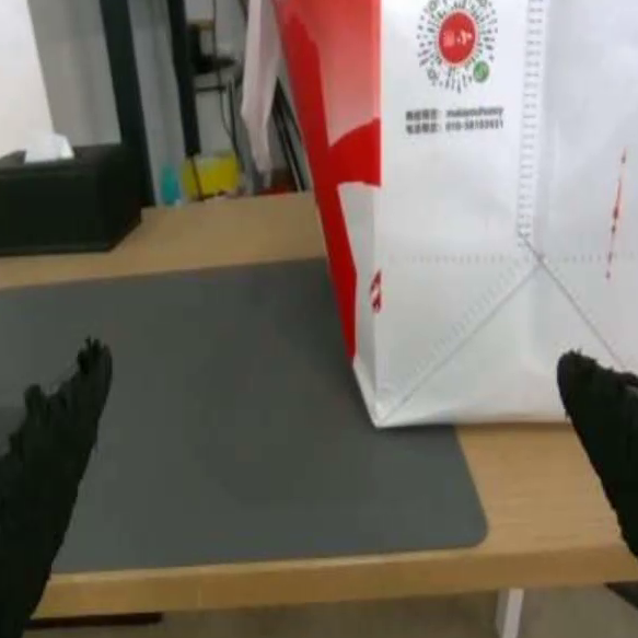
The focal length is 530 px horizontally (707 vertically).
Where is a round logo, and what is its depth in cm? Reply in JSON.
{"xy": [457, 30], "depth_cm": 31.5}
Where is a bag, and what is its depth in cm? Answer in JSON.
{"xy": [512, 128], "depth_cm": 32.4}
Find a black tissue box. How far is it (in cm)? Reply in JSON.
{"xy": [70, 205], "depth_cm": 73.2}
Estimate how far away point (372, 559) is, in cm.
33.3
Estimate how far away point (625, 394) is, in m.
0.104
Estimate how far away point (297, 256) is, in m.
0.675
